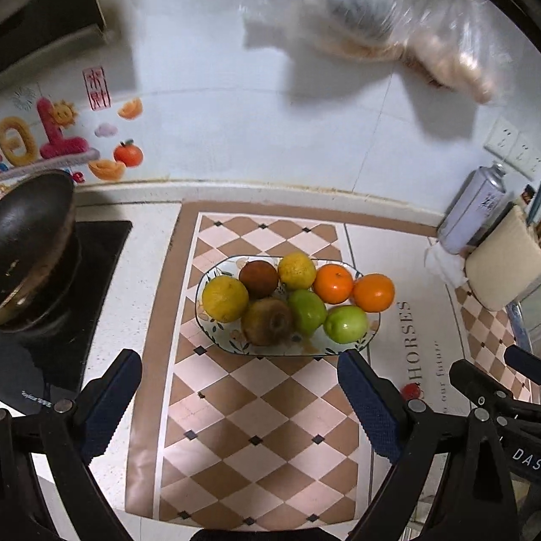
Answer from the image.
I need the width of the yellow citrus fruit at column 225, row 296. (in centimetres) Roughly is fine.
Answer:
6
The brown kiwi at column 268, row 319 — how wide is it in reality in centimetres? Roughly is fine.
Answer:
6
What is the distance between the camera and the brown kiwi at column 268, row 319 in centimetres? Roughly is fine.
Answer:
31
